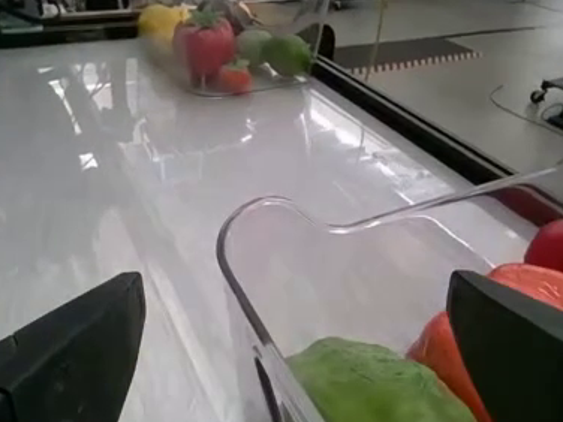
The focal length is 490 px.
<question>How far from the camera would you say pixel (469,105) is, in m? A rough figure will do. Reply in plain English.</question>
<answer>The distance between the lens and pixel (469,105) is 3.11 m.</answer>
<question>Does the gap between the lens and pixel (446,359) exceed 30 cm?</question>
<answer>no</answer>
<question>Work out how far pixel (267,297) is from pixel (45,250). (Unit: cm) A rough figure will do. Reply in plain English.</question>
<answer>Pixel (267,297) and pixel (45,250) are 14 cm apart.</answer>
